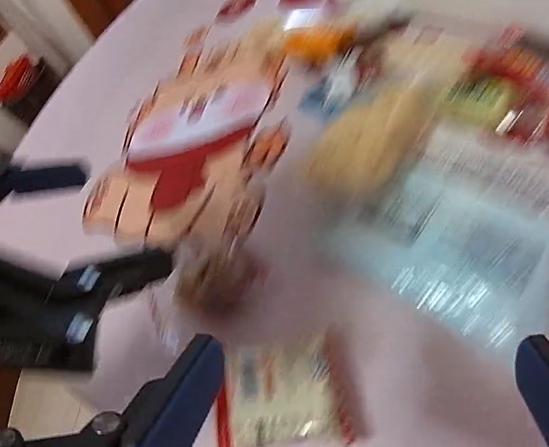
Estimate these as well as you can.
**Has the surface at (117, 203) got more than 20 centimeters of space between it and the camera? Write 1 for yes and 0 for no.**
1

**How far is the surface at (53, 80) from where the picture was taken (cm)?**
128.4 centimeters

**If you stretched a string from the surface at (266, 164) straight to the surface at (332, 74), how long would it be (cm)?**
8.3 centimeters

**How far is the surface at (453, 193) located from the surface at (117, 203) (cm)?**
28.4 centimeters

**What is the depth value of the surface at (266, 164) (cm)?**
30.4 centimeters

**How far back from the lens is the surface at (244, 345) (cm)?**
23.9 centimeters

